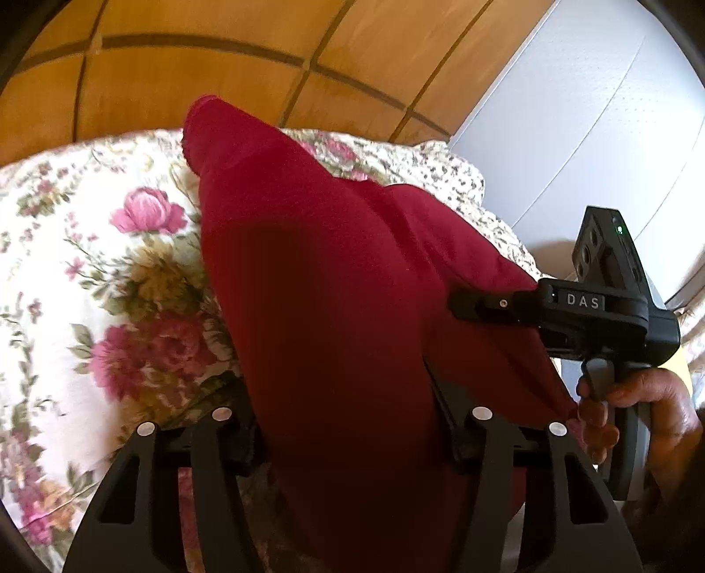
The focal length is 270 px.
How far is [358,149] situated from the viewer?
1.678 ft

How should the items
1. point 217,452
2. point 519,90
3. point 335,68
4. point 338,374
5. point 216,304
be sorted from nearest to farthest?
point 217,452
point 338,374
point 216,304
point 335,68
point 519,90

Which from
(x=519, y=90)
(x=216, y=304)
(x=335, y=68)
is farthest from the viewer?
(x=519, y=90)

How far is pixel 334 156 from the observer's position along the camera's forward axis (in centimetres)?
42.2

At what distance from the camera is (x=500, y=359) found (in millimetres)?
147

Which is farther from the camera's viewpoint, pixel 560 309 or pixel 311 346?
pixel 560 309

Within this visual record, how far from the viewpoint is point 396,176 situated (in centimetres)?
51.8

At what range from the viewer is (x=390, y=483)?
0.068 m

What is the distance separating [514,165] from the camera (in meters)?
0.809

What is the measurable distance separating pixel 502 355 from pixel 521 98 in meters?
1.088

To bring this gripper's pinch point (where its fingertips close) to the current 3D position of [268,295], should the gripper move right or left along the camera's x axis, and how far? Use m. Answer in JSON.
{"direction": "left", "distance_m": 0.027}

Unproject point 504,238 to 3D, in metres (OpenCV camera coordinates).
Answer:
(0.441, -0.160, 0.690)

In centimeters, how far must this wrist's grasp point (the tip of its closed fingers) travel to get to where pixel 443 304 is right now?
7.6

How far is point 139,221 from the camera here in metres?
0.152

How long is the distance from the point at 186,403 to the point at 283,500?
6.5 centimetres

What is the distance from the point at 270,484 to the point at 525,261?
751 millimetres

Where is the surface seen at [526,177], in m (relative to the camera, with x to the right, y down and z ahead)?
(0.651, -0.435, 0.797)

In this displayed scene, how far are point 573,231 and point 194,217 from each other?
1.106 meters

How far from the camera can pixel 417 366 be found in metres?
0.088

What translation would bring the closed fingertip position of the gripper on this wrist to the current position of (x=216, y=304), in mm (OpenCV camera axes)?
(-83, -28, 20)

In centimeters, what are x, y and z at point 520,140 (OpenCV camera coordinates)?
(63.2, -57.3, 75.6)

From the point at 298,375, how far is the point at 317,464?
2.9 cm

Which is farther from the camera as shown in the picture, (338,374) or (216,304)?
(216,304)

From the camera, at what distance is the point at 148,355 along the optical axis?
0.107 m

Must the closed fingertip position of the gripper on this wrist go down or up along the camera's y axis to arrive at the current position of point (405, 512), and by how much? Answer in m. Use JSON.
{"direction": "down", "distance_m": 0.036}

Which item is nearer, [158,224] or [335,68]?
[158,224]

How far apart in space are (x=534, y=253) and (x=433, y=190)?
0.577 meters
